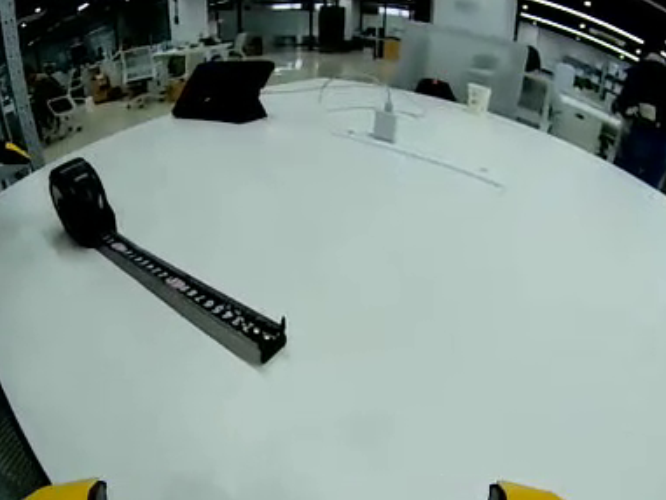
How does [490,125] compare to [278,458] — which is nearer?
[278,458]

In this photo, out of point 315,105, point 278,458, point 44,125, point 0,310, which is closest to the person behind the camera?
point 278,458

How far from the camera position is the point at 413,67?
116.7 cm

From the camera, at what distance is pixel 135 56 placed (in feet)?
11.34

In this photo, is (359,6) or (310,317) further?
(359,6)

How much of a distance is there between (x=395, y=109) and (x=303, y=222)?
1.717 ft

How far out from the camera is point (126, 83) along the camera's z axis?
3529mm

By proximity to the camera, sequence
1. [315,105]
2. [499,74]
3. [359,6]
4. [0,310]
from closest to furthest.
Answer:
[0,310], [315,105], [499,74], [359,6]

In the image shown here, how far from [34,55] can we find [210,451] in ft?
18.90

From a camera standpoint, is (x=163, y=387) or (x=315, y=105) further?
(x=315, y=105)

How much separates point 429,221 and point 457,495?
0.27 m

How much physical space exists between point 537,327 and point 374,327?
13.4 cm

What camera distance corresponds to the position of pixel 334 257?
0.999 feet

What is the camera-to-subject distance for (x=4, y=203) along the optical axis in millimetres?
438

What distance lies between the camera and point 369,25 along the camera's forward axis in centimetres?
485.6

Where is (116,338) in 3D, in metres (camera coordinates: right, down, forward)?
(-0.146, 0.056, 0.214)

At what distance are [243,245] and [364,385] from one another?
16.5cm

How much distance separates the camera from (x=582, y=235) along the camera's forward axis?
394mm

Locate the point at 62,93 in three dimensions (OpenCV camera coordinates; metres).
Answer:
(-2.856, -1.863, 2.999)

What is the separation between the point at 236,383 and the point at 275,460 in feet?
0.17

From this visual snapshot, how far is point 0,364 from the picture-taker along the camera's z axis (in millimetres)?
179

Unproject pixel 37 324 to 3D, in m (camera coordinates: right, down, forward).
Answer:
(-0.226, 0.049, 0.214)

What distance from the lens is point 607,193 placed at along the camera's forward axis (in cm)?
55.1
